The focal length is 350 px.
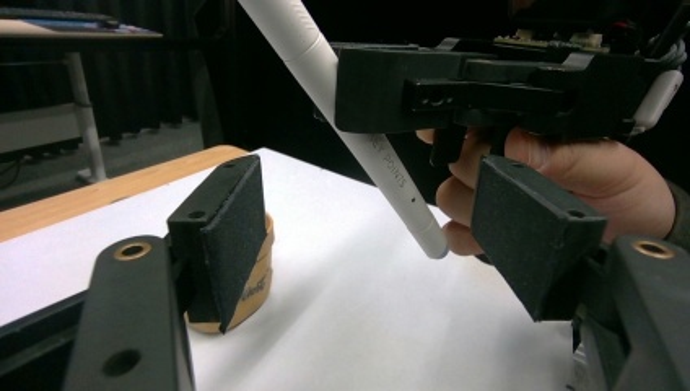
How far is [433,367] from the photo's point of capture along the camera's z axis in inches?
10.66

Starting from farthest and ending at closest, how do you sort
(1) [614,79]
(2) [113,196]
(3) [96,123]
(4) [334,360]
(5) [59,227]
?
(3) [96,123]
(2) [113,196]
(5) [59,227]
(4) [334,360]
(1) [614,79]

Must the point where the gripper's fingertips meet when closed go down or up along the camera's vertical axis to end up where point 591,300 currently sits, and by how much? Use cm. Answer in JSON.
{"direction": "down", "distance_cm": 2.6}

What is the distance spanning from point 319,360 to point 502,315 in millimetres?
176

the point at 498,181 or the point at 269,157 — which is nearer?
the point at 498,181

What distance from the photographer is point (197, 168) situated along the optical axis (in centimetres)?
57.5

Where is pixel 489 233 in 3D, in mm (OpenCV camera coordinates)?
(41, 11, 100)

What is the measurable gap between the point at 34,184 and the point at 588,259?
2.175m

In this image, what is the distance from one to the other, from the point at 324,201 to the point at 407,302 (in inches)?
8.12

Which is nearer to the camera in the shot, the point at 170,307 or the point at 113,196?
the point at 170,307

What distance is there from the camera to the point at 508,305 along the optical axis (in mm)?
339

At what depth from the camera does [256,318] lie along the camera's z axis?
0.298 m

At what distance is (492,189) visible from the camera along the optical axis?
0.097 m

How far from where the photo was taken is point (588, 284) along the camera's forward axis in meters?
0.072

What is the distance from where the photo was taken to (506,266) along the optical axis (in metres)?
0.092

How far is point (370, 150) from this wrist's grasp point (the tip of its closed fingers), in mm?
23

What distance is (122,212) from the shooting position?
0.412 m

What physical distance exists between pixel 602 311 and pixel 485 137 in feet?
0.370

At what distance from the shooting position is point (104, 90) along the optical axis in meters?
2.047

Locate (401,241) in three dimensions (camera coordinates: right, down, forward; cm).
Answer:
(6.8, 5.4, 42.4)

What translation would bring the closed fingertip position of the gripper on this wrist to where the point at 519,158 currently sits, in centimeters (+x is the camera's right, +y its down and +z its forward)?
(6.1, -0.9, 2.4)

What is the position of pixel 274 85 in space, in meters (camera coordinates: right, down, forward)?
(-0.262, -0.413, 1.314)

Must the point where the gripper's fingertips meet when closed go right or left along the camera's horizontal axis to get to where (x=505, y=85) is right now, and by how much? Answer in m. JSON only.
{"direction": "right", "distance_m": 0.045}

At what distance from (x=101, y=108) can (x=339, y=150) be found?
5.650ft

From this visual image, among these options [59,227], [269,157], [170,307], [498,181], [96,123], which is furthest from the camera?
[96,123]

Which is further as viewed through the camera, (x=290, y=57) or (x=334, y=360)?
(x=334, y=360)
